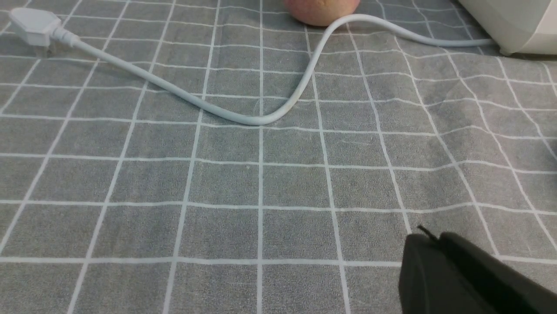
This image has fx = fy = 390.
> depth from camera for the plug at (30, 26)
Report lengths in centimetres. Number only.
29.8
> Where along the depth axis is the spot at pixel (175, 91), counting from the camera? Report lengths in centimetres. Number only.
31.0
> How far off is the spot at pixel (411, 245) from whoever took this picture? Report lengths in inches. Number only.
4.2
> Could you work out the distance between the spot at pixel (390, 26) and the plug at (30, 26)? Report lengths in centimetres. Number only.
33.2
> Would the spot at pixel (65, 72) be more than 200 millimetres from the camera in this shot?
Yes.
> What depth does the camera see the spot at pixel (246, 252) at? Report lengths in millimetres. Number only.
221
